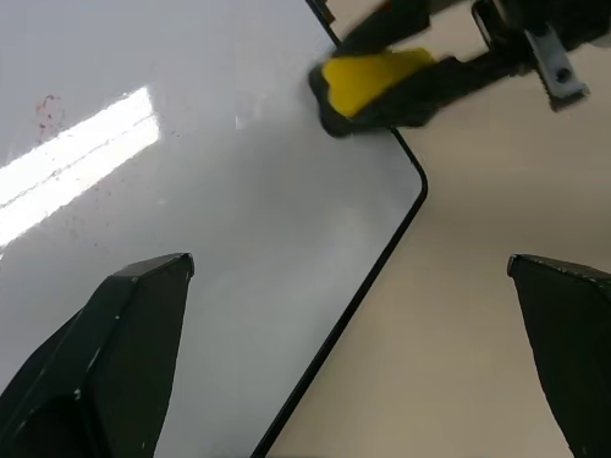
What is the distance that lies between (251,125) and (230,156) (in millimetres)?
21

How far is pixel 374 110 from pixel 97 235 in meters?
0.12

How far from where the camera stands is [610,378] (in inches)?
2.75

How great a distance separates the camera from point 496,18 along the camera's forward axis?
0.606ft

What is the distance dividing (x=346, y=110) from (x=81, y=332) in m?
0.16

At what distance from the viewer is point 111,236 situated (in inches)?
6.04

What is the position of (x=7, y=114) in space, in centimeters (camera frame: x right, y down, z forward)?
(-8.6, -3.3, 13.9)

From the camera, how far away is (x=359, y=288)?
228 mm

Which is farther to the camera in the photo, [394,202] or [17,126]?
[394,202]

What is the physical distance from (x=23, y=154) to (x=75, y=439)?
4.20 inches

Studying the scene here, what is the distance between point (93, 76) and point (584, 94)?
0.18 metres

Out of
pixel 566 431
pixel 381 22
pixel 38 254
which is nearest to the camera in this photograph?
pixel 566 431

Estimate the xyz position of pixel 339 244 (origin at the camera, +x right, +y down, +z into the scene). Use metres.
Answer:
(0.016, 0.007, 0.223)

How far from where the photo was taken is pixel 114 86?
16.3 cm

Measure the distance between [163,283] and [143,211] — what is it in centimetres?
8.2

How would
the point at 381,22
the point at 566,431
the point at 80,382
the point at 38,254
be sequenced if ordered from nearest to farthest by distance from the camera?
the point at 80,382 < the point at 566,431 < the point at 38,254 < the point at 381,22

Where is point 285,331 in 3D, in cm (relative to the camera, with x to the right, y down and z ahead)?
(-0.8, 4.1, 19.2)

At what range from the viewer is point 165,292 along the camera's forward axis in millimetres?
88

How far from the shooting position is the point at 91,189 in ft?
0.50

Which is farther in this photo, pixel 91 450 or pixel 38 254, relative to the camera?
pixel 38 254

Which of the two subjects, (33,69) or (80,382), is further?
(33,69)

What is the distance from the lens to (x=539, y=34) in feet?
0.57

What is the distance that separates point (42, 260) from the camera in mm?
138
